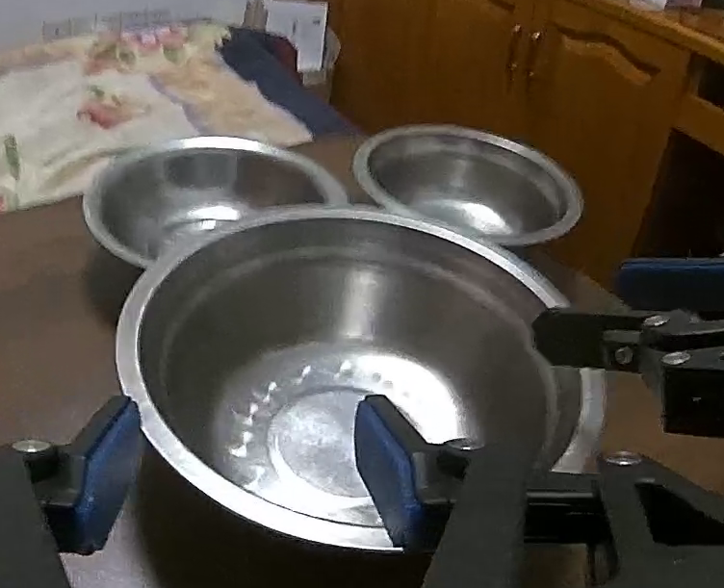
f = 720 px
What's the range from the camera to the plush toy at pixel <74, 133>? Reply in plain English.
This image doesn't seem to have a plush toy in it.
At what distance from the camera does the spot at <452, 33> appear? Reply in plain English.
164.0 cm, roughly.
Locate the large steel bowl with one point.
<344, 350>
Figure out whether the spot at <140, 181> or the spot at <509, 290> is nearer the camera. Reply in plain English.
The spot at <509, 290>, I think.
